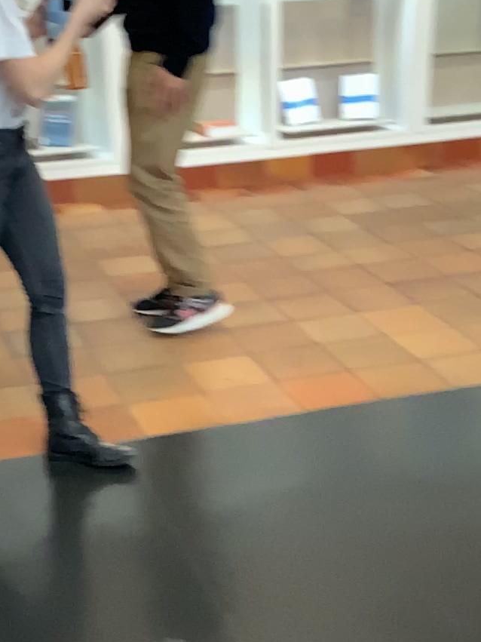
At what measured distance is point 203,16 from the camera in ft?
12.6

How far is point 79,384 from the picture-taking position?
380 cm

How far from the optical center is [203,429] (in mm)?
3485

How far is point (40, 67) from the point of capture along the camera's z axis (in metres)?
2.98

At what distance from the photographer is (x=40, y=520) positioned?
9.76 ft

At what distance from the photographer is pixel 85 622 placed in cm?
254

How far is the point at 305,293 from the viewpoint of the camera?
4629mm
